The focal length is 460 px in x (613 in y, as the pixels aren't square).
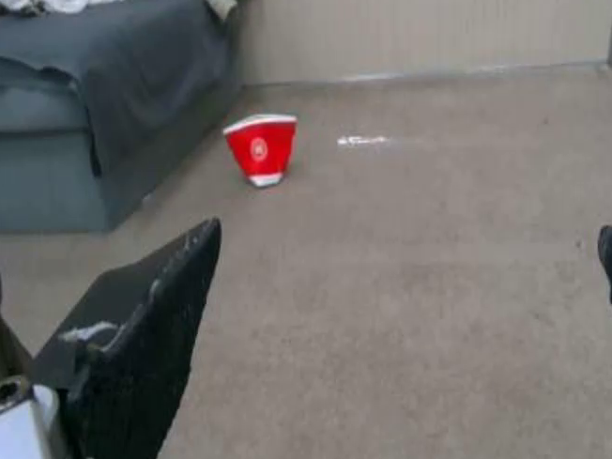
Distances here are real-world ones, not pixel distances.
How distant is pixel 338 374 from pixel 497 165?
0.564m

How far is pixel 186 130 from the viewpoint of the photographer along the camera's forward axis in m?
1.173

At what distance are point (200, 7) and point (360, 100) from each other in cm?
46.4

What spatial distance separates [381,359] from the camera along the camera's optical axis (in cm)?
58.1

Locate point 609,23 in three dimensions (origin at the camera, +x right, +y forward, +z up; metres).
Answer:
(0.893, 1.267, 0.456)

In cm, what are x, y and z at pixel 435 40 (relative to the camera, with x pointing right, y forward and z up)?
(39.8, 139.0, 43.5)

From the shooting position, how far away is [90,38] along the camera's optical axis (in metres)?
0.859

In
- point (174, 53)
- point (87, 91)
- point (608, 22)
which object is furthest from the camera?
point (608, 22)

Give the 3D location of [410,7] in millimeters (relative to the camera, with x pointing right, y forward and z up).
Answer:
(318, 1372, 501)

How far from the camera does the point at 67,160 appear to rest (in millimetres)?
897

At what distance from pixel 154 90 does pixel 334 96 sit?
1.839 feet

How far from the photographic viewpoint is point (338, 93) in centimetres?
141.4

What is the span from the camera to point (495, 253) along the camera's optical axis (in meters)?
0.711

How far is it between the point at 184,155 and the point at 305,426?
791 mm

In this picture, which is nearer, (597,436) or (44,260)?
(597,436)

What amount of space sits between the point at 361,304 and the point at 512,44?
39.58 inches

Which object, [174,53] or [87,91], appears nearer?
[87,91]

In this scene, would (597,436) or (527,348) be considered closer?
(597,436)

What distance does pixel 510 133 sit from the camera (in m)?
1.035

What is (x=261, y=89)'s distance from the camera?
1516 mm

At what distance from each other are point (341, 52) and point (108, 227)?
828 mm

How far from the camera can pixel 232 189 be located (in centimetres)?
102.4

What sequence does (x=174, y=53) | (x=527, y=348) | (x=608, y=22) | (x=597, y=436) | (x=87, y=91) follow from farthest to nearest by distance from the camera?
(x=608, y=22)
(x=174, y=53)
(x=87, y=91)
(x=527, y=348)
(x=597, y=436)
